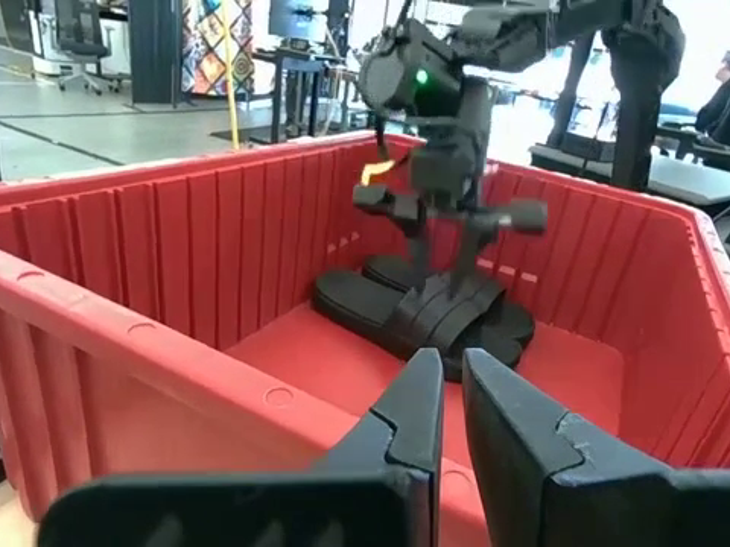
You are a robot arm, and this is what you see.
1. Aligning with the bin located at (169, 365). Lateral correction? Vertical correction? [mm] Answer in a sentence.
Shift 91 millimeters left and 30 millimeters down.
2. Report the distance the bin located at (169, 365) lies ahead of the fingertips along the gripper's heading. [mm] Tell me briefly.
Roughly 51 millimeters.
